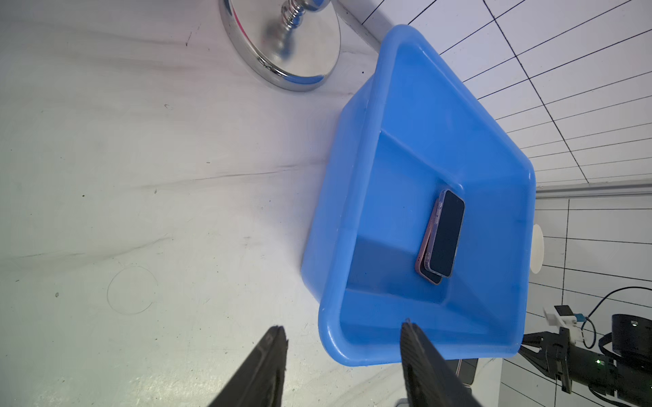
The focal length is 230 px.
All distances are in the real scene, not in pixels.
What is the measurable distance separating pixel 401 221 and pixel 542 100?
0.339 meters

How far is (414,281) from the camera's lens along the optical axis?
415mm

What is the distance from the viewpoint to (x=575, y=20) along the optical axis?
0.301 m

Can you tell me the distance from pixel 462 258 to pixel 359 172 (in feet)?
1.206

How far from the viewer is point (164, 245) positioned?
0.220m

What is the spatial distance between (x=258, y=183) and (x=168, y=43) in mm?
152

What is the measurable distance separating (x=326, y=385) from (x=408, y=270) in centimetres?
20.9

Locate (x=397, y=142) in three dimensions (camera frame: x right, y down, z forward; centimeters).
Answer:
(10.6, -9.7, 38.9)

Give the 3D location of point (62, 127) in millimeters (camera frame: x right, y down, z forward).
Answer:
(-219, -57, 184)

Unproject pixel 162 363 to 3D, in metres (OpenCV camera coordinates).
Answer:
(-0.165, 0.143, 0.218)

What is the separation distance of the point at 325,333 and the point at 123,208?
0.670 ft

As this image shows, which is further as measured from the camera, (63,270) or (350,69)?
(350,69)

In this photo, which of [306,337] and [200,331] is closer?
[200,331]

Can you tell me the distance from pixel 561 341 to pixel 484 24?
1.701 ft

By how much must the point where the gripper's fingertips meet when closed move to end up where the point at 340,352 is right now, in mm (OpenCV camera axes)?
(4, 58, 82)

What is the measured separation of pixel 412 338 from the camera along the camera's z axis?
82mm

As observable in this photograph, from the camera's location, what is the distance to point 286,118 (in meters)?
0.290

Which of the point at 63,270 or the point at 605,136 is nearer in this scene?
the point at 63,270

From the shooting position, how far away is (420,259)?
0.411 meters

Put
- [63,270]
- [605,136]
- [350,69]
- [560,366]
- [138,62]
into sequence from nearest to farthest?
[63,270] < [138,62] < [350,69] < [560,366] < [605,136]

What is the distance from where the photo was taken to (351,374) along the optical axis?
0.344 m

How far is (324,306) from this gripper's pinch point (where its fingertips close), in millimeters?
85

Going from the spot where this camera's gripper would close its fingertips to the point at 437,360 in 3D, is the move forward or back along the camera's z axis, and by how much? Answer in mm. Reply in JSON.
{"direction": "back", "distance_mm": 24}

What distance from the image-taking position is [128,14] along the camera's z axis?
0.208 meters

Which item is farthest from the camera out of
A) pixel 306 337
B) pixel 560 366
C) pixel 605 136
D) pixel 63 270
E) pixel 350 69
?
pixel 605 136

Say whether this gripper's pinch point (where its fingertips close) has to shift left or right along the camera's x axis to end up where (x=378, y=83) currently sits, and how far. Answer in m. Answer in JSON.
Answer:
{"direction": "right", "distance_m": 0.041}

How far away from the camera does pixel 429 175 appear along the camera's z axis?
1.463 ft
